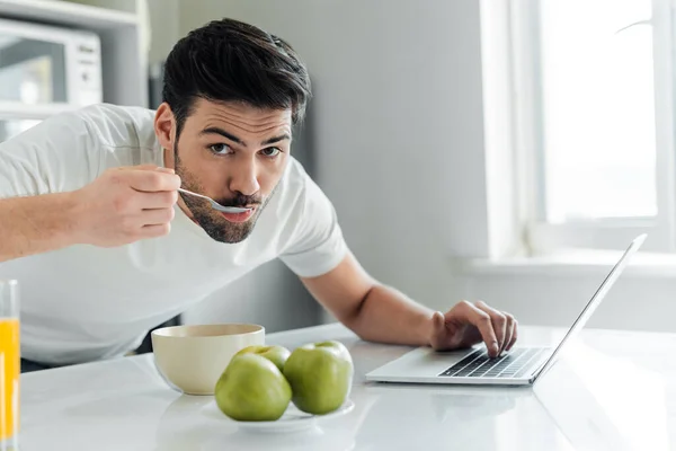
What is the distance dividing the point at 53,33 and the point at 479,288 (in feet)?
4.68

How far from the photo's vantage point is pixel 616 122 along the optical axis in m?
2.28

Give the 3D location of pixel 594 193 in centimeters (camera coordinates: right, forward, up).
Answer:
(73, 233, 9)

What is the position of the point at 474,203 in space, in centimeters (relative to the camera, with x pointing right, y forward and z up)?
(40, 237, 6)

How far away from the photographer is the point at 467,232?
7.83 feet

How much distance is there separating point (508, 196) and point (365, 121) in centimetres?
53

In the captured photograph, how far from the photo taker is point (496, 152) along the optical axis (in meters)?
2.38

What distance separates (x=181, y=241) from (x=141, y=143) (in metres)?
0.19

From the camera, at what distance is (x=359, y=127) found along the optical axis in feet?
8.65

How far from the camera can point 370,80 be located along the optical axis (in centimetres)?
260

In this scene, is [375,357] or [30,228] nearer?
[30,228]

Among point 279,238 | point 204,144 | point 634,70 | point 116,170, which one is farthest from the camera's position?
point 634,70

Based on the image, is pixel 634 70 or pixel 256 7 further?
pixel 256 7

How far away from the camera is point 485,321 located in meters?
1.31

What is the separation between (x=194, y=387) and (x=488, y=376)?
40cm

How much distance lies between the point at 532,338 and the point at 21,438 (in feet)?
3.04

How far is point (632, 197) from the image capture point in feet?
7.36

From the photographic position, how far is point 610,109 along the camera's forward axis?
2.29 meters

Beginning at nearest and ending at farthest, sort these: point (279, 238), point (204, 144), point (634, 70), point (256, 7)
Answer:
point (204, 144), point (279, 238), point (634, 70), point (256, 7)

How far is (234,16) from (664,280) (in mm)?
1738

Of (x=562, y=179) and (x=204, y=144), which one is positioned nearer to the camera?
(x=204, y=144)

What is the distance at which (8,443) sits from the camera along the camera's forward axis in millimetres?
703

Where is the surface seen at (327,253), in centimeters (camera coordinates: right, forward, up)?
(-2, 172, -6)
